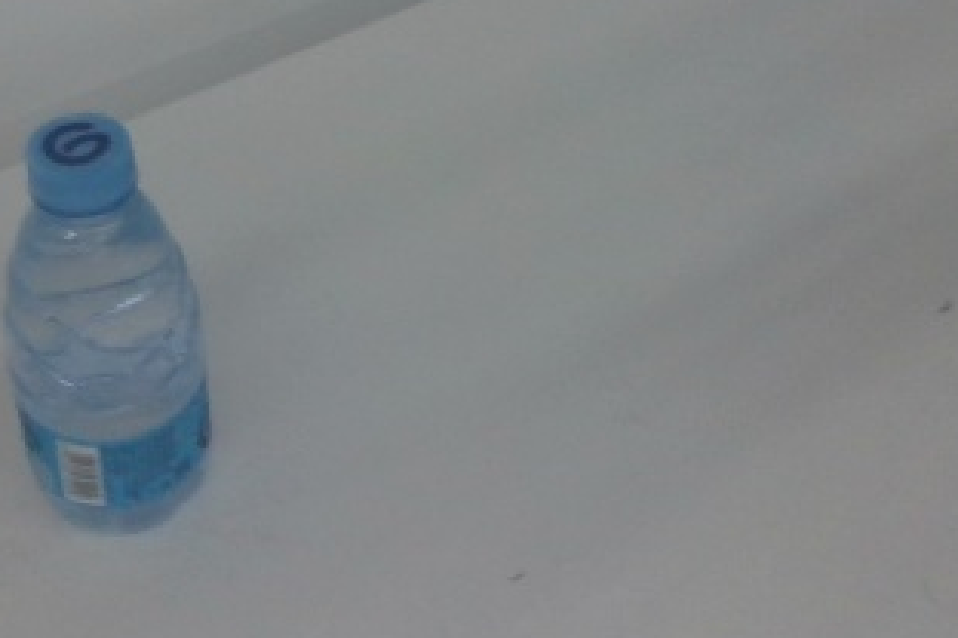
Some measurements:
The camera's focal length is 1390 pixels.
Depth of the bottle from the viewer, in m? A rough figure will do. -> Roughly 0.44 m.
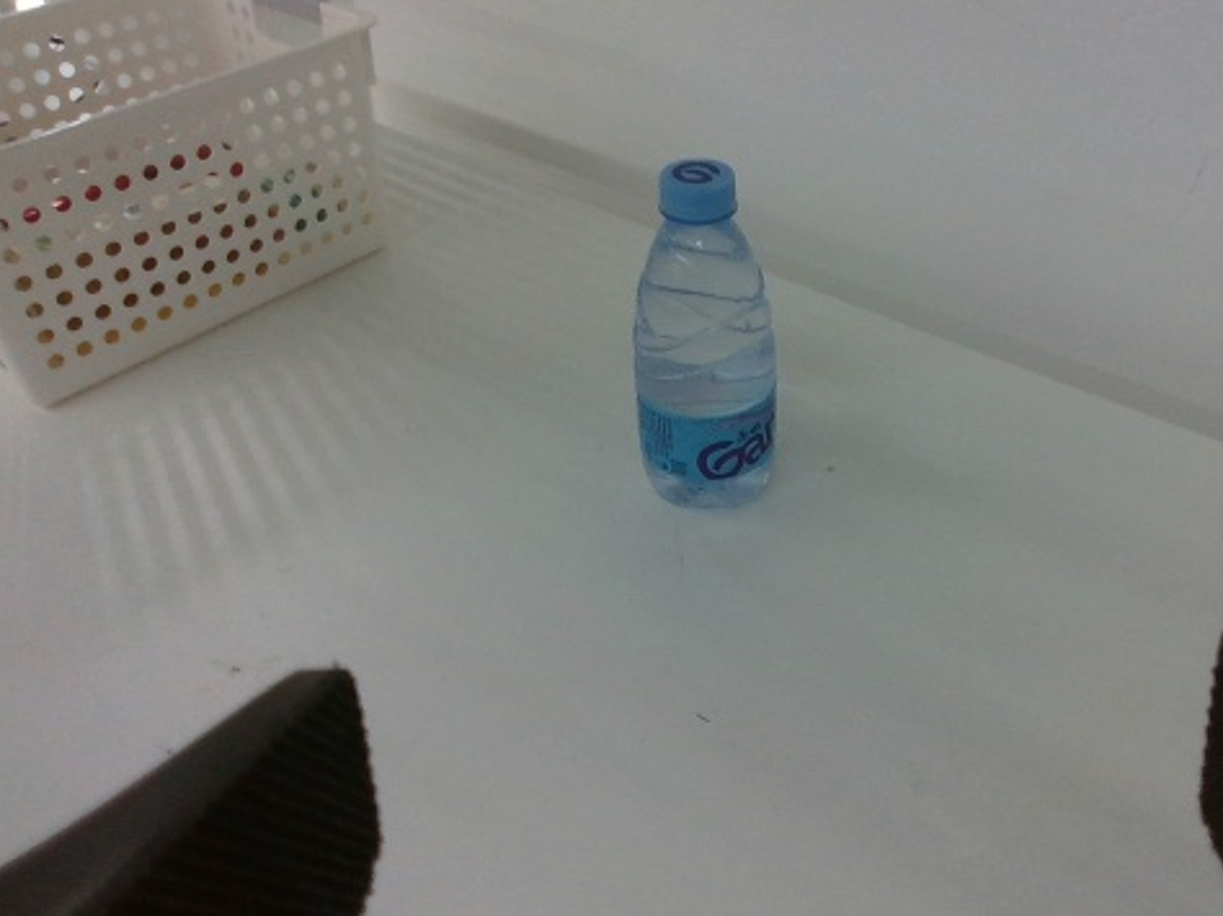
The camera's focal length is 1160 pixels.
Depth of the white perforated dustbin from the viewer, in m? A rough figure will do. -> Roughly 0.63 m.
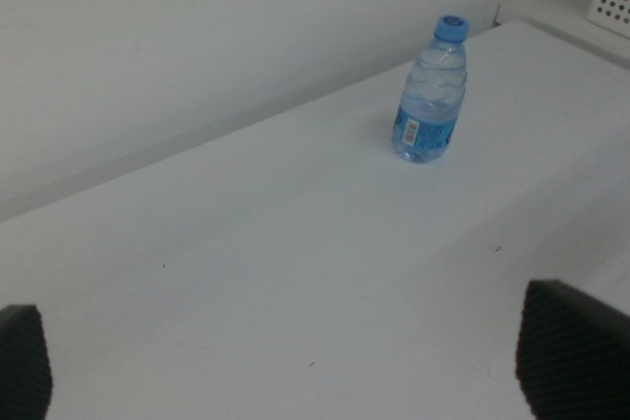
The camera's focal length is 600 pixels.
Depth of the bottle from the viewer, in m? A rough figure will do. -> Roughly 0.63 m.
